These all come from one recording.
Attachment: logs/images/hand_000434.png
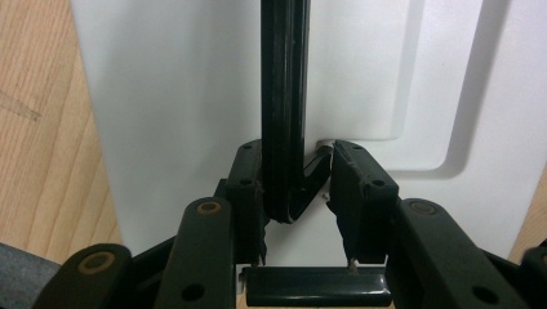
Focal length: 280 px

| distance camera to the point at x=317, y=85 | 103 mm. |
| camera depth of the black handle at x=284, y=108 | 66 mm. |
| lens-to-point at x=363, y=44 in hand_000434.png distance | 99 mm. |
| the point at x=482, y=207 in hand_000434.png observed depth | 117 mm. |
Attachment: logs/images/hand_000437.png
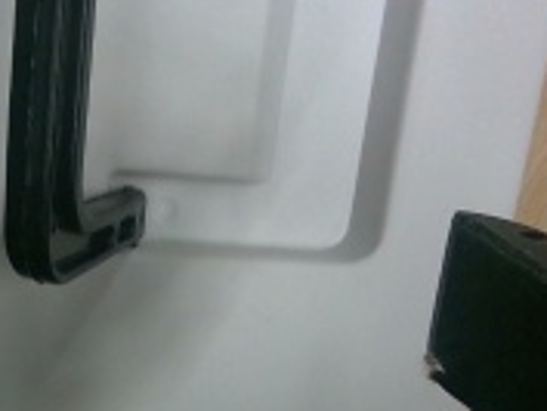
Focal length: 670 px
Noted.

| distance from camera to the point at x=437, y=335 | 108 mm. |
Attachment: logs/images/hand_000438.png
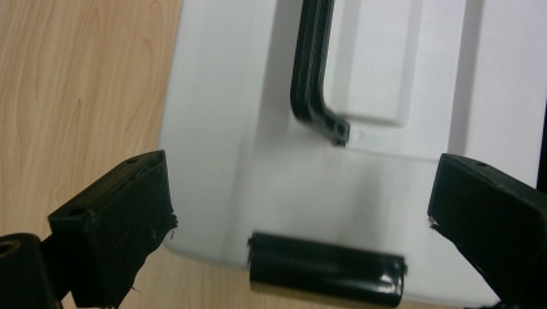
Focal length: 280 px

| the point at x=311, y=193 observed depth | 125 mm. |
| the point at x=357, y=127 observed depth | 129 mm. |
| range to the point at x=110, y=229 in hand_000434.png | 151 mm. |
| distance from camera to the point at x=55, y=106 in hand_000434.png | 129 mm. |
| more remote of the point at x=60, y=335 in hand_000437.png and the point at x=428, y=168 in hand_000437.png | The point at x=428, y=168 in hand_000437.png. |
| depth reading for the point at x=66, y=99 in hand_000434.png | 128 mm. |
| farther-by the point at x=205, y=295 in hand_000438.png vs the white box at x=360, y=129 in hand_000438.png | 144 mm. |
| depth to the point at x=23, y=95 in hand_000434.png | 127 mm. |
